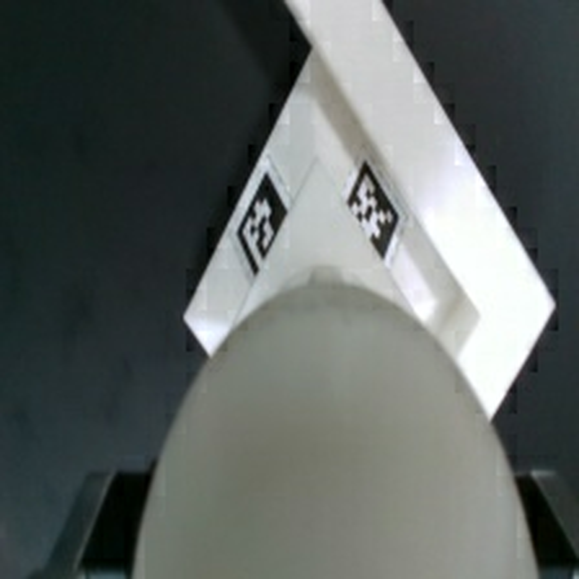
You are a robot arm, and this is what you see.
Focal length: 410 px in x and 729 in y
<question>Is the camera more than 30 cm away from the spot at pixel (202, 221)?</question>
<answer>No</answer>
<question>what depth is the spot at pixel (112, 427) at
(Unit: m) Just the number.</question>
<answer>0.198</answer>
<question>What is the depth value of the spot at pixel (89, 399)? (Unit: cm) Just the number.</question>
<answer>19.7</answer>
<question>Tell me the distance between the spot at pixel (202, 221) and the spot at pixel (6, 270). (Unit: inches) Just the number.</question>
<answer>3.7</answer>
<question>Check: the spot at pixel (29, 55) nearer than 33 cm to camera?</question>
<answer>Yes</answer>
